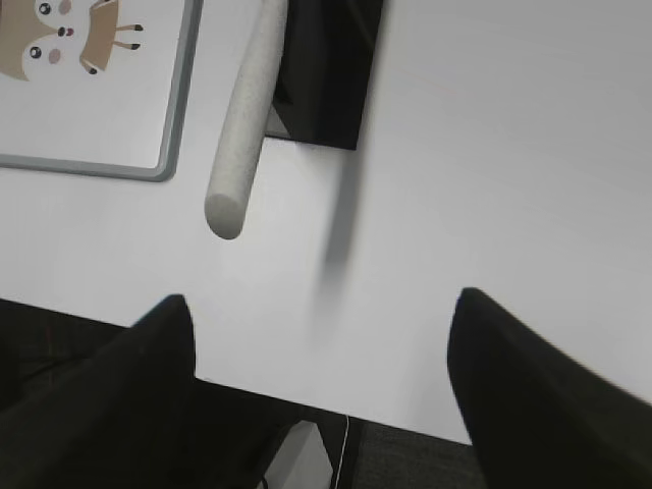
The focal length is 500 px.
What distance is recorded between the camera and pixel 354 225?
35.6 cm

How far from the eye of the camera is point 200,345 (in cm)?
35.6

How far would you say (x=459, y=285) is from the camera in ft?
1.124

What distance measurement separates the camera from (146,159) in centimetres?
37.4

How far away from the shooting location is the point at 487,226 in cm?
34.6

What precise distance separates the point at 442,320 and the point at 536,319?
6.1 cm

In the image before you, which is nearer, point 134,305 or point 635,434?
point 635,434

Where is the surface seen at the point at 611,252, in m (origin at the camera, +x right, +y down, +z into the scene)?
(0.189, 0.018, 0.335)

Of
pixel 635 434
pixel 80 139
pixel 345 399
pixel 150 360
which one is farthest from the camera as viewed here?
pixel 80 139

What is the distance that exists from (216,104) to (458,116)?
181 mm

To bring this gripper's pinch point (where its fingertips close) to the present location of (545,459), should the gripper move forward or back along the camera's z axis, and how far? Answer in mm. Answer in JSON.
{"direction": "back", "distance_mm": 45}

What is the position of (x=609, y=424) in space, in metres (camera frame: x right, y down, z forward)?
(0.038, 0.027, 0.068)

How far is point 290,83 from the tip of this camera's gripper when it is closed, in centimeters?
18.3

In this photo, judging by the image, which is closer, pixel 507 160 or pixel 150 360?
pixel 150 360

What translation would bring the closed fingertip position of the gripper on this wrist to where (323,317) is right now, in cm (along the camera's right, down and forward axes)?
(-0.2, 3.9, 22.9)

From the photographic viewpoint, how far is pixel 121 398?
0.082m

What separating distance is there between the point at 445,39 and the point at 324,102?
3.97 inches

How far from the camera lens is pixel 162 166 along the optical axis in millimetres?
371

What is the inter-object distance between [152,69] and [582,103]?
0.315 metres

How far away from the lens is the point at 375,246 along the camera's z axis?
353 millimetres

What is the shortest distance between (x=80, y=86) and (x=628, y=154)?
40.2 centimetres

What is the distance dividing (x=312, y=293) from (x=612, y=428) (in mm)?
291

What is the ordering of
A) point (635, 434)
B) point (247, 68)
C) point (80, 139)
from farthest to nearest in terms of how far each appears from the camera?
point (80, 139)
point (247, 68)
point (635, 434)

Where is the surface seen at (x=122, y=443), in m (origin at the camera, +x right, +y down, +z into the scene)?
(-0.033, 0.036, 0.082)

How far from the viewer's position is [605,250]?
0.335 meters

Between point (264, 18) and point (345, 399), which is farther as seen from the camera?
point (345, 399)

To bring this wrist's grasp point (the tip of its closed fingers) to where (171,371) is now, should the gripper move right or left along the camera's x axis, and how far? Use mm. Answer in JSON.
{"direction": "left", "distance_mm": 31}
